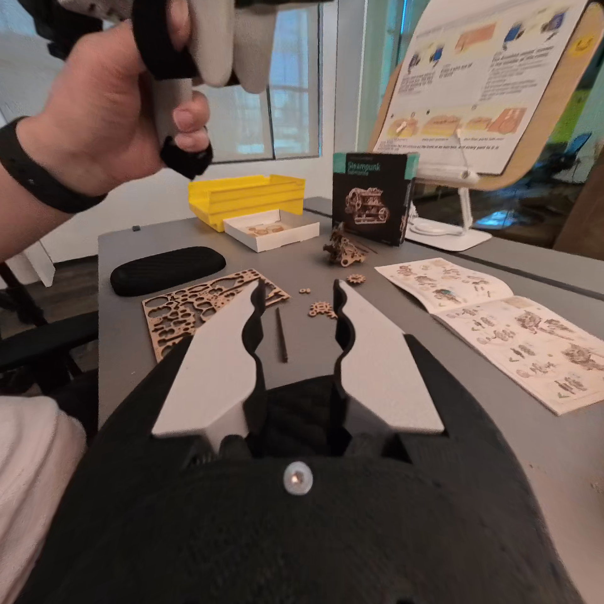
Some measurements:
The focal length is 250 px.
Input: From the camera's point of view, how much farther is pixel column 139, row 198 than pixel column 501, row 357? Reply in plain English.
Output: Taking pixel column 501, row 357 as the reference, pixel column 139, row 198 is farther away by 88.6 inches.
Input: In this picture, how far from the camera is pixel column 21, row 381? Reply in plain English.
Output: From the viewpoint of this photo, pixel column 21, row 381 is 43.2 inches away.
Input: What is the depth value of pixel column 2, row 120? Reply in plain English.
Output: From the lens, pixel column 2, row 120 is about 72.9 inches away.
